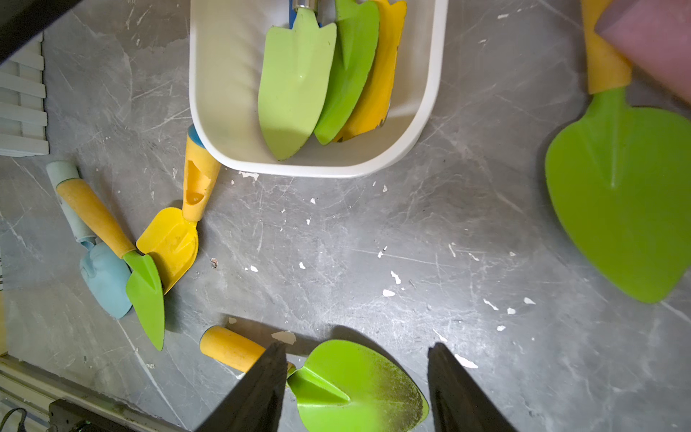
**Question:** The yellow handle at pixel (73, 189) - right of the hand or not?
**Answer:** Nope

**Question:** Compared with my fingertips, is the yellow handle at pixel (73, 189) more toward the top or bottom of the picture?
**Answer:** Top

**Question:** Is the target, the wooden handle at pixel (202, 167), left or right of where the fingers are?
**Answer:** left

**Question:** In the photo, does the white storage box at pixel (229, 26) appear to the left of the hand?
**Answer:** Yep

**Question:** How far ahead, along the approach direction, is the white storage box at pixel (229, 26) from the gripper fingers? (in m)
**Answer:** 0.159

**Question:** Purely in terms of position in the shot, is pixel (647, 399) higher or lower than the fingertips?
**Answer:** Lower

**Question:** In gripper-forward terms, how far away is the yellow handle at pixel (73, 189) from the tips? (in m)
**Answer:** 0.196

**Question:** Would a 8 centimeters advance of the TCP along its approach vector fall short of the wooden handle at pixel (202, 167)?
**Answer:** Yep

